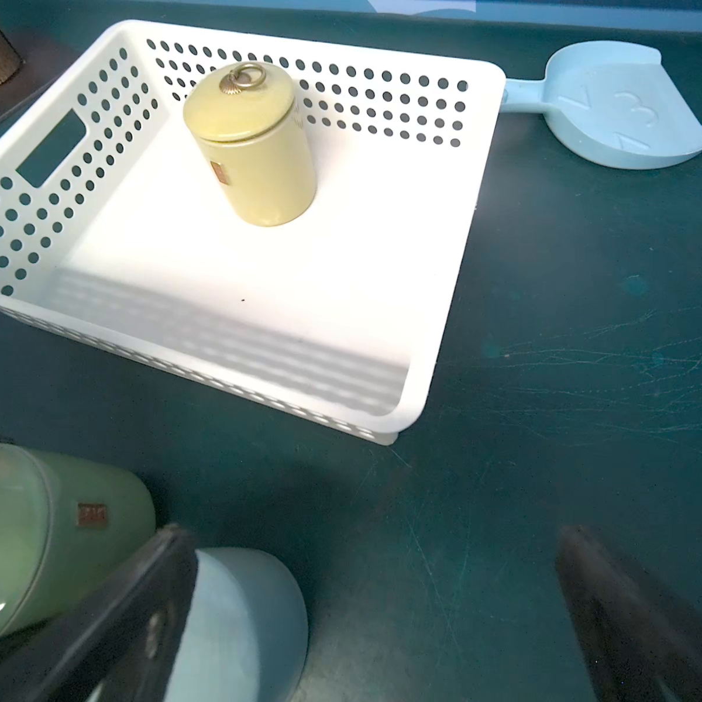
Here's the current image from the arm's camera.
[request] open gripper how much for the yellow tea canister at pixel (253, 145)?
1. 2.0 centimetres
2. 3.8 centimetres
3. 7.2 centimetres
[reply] 3.
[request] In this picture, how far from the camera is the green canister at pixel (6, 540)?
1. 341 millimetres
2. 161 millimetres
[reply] 2.
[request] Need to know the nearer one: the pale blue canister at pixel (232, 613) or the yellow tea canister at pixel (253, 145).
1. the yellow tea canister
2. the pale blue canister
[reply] 2.
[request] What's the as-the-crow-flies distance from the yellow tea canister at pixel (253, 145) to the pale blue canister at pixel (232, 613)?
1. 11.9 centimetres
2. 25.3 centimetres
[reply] 2.
